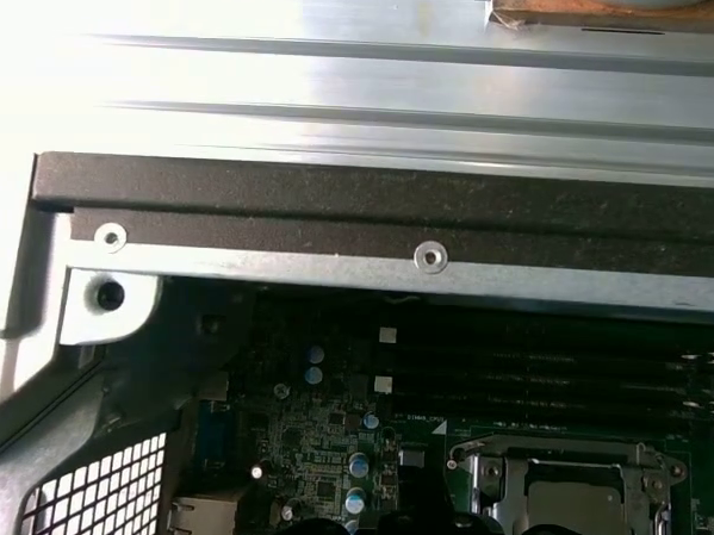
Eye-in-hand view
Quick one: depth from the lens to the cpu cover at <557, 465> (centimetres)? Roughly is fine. 20 cm
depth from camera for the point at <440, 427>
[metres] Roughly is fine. 0.21 m
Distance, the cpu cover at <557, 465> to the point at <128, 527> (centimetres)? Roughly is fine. 17 cm
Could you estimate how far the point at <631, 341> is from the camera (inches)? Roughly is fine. 8 in
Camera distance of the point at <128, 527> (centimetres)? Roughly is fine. 15 cm
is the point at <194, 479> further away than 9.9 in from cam no
